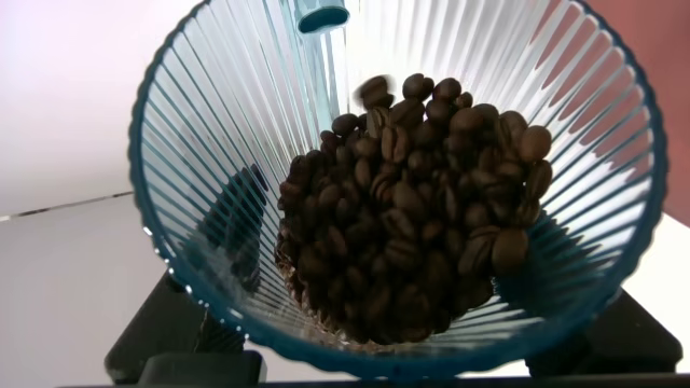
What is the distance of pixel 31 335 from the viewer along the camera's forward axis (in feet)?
1.19

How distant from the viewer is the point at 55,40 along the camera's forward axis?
0.992 feet

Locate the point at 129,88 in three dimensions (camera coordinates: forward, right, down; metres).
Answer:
(0.358, -0.216, -0.108)

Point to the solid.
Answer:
(415, 216)

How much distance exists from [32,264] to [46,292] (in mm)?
41

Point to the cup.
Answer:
[399, 184]

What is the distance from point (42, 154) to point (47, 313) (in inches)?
6.86

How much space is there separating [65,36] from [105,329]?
0.30m

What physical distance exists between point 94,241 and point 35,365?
142 millimetres

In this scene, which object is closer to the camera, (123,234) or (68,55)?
(68,55)

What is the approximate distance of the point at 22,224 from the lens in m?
0.42

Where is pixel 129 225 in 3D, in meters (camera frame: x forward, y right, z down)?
(0.462, -0.279, 0.044)

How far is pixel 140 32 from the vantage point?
32.0 centimetres

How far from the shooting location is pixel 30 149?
37.2cm

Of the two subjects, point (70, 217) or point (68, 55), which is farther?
point (70, 217)

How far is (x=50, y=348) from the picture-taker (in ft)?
1.18

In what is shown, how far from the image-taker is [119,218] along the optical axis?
463 mm

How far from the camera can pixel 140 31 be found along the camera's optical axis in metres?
0.32
